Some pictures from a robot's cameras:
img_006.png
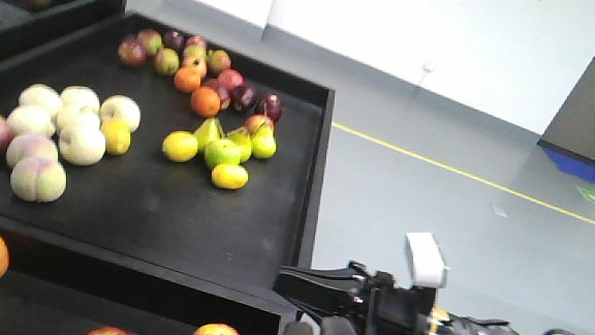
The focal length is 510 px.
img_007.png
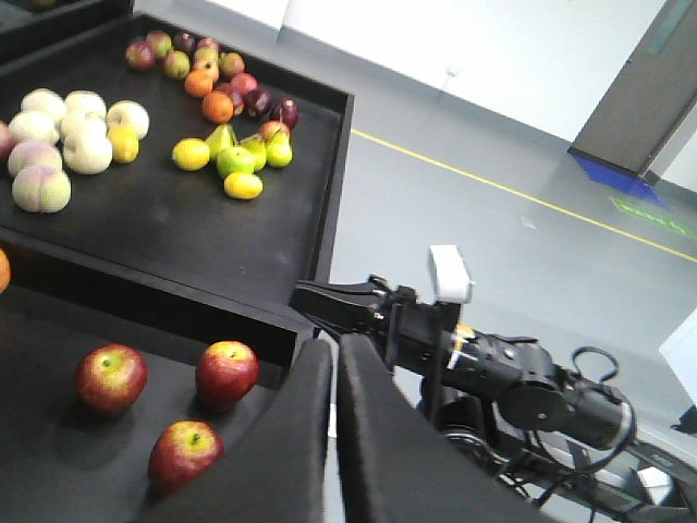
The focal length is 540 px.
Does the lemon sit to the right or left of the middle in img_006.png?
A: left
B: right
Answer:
A
